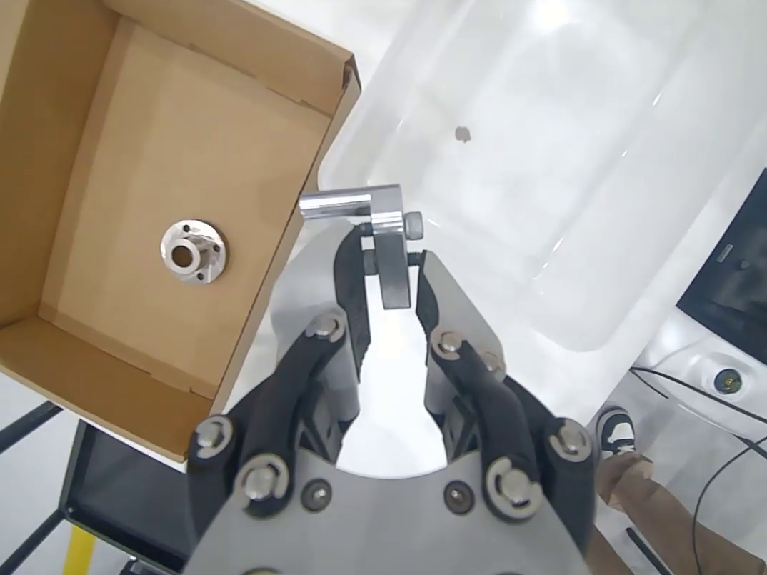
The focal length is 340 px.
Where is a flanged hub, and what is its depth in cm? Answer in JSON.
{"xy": [193, 252], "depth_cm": 27.4}
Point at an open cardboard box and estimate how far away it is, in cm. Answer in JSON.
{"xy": [13, 115], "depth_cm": 22.4}
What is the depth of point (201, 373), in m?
0.315
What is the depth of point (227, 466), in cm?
6.5
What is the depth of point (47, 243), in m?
0.291
